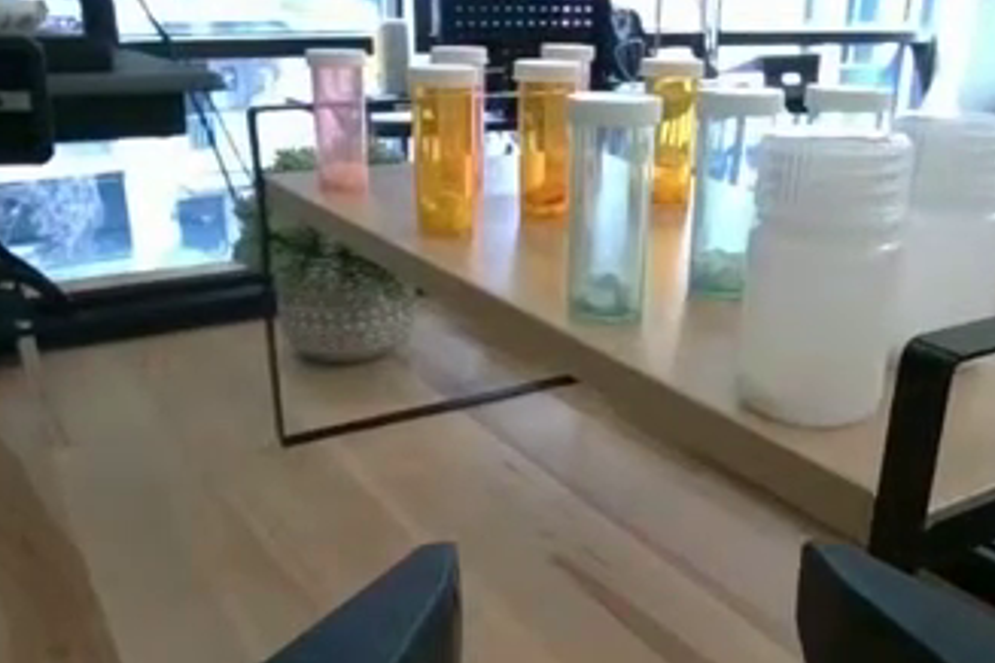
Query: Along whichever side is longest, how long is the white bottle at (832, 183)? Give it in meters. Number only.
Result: 0.063
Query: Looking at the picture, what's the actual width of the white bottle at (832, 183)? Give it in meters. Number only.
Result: 0.031
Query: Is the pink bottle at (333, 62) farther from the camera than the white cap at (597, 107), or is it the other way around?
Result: pink bottle
